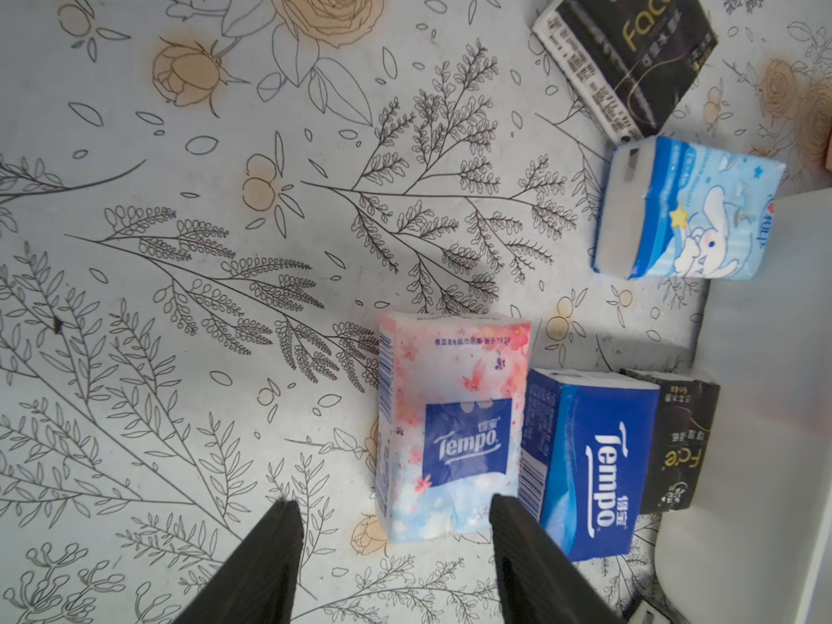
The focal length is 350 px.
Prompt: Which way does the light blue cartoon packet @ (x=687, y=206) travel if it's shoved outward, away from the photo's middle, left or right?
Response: right

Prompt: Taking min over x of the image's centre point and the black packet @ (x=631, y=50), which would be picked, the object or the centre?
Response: the centre

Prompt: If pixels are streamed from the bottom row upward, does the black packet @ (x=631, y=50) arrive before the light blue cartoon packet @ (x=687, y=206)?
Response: no

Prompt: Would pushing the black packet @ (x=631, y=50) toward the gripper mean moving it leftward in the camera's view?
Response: yes

